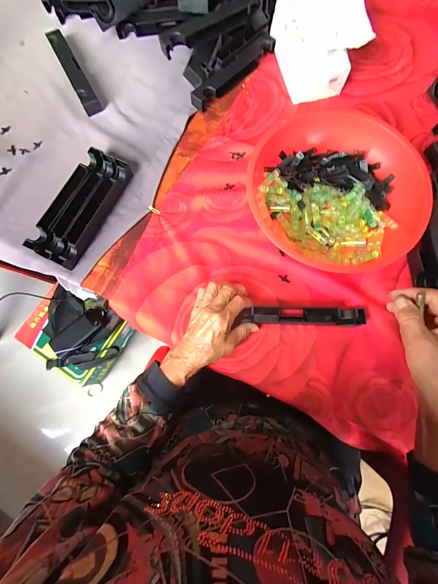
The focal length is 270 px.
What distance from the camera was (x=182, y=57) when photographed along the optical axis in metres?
0.511

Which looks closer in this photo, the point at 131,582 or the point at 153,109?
the point at 131,582

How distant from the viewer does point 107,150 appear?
47.2cm

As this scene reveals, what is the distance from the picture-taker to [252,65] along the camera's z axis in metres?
0.516

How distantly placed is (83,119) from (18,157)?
135 millimetres

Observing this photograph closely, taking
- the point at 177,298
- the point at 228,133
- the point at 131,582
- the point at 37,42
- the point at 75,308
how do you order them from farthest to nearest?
the point at 75,308 → the point at 37,42 → the point at 228,133 → the point at 177,298 → the point at 131,582

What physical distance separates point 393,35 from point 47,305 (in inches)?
43.47

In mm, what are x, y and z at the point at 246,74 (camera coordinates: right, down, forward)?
(53, -415, 514)

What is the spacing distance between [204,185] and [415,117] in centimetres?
40.5

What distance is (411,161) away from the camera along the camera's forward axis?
0.387 metres

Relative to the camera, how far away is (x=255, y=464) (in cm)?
31.1

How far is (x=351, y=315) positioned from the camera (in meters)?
0.391

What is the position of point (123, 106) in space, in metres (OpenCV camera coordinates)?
(-0.178, -0.347, 0.502)

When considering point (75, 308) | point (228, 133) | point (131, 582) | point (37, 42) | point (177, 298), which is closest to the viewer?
point (131, 582)

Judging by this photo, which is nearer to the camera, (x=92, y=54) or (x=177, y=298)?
(x=177, y=298)

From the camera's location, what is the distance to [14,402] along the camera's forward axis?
3.727 ft

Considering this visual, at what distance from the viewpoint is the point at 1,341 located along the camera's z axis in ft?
3.282

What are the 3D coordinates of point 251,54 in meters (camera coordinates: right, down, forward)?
(0.061, -0.439, 0.496)

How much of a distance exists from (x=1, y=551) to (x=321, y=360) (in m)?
0.387

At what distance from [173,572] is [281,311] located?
0.308m

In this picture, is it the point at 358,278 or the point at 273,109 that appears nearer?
the point at 358,278

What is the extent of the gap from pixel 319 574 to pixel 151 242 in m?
0.419

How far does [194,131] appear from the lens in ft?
1.600
